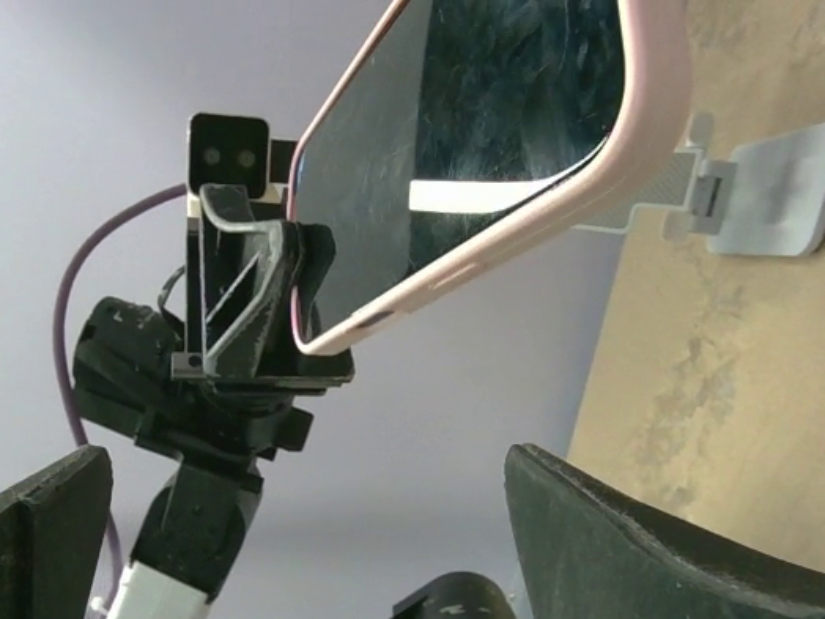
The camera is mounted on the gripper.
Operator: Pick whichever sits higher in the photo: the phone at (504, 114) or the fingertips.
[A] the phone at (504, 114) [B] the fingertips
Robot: A
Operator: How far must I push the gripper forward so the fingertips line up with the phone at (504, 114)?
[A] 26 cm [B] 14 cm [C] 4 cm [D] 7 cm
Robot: C
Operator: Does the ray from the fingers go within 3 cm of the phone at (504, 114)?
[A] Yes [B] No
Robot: B
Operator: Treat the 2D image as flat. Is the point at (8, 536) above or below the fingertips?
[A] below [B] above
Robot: A
